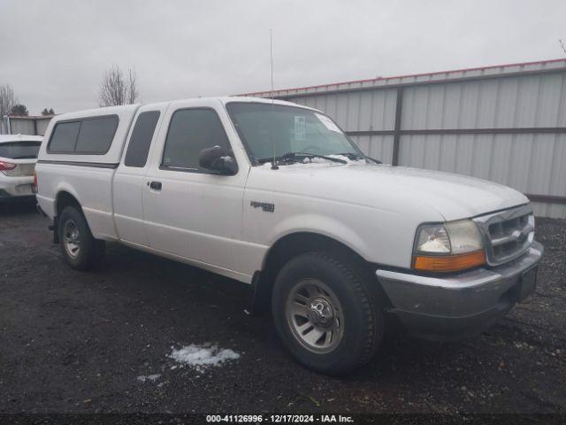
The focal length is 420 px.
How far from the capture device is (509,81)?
8.27m

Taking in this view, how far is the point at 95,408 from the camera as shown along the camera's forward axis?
251cm

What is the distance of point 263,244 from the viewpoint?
305 centimetres

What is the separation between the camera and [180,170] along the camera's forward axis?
12.1 ft

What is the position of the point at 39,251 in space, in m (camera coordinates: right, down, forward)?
(-3.57, 0.58, 6.18)

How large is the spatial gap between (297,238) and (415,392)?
1252 millimetres

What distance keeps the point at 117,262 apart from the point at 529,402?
4.77m

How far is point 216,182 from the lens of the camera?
3.34 m

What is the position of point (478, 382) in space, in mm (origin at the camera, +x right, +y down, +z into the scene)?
(1306, 1134, 2824)

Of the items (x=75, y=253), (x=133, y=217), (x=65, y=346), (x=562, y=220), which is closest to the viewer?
(x=65, y=346)

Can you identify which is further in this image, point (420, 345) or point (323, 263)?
point (420, 345)

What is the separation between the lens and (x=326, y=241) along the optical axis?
2854 millimetres

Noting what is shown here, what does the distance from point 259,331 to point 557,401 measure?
2.12 meters

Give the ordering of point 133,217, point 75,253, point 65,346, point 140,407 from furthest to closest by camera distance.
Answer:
point 75,253 > point 133,217 > point 65,346 > point 140,407

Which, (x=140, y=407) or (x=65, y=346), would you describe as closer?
(x=140, y=407)

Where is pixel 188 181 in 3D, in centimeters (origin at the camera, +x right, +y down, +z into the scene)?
(-79, -26, 354)

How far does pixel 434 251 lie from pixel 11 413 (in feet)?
8.52

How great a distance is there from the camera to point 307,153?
356 cm

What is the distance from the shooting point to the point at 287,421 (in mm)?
2393

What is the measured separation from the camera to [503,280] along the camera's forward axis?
8.11 ft

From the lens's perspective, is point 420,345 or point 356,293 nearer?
point 356,293

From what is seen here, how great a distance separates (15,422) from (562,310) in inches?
173

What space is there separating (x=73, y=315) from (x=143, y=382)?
150cm
